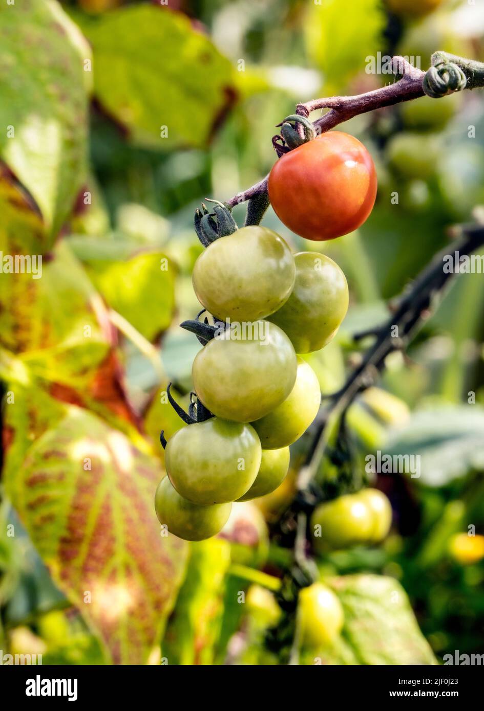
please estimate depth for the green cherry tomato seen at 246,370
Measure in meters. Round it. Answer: Approximately 0.26m
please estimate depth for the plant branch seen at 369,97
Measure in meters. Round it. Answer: Approximately 0.26m
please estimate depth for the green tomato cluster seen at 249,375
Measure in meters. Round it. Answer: Approximately 0.26m
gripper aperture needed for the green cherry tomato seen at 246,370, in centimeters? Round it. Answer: Approximately 3cm
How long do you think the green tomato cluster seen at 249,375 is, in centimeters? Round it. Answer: Approximately 8cm
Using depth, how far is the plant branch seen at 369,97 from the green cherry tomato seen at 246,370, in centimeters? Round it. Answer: Approximately 8cm
